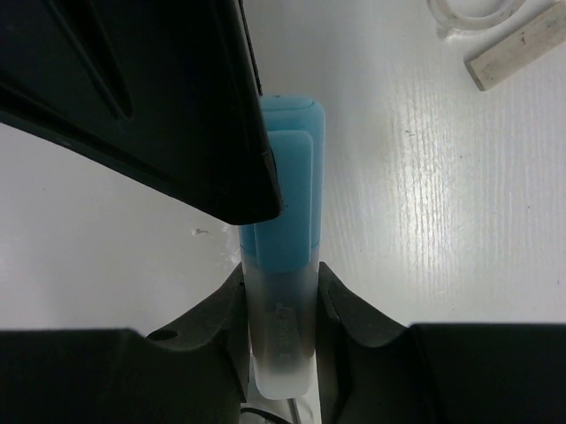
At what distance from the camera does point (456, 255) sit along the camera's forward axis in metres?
0.252

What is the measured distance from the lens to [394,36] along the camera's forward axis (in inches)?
8.49

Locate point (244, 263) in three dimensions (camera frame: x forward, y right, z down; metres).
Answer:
(0.101, -0.012, 0.014)

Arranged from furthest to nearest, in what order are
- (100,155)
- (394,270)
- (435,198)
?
1. (394,270)
2. (435,198)
3. (100,155)

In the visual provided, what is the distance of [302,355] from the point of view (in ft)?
0.395

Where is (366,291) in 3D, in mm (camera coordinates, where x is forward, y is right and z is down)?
(276, 63, 61)

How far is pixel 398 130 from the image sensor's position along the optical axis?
23.3 cm

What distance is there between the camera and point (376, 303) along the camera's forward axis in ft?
0.911

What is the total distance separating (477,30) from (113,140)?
225mm

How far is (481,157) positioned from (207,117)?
0.220m

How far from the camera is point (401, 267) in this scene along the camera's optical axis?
264 millimetres

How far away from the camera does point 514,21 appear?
19.9cm

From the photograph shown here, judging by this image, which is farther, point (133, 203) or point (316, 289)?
point (133, 203)

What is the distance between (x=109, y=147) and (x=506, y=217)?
252 millimetres

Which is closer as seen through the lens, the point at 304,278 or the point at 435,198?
the point at 304,278

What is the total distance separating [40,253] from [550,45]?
43.2 cm

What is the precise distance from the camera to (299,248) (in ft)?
0.304
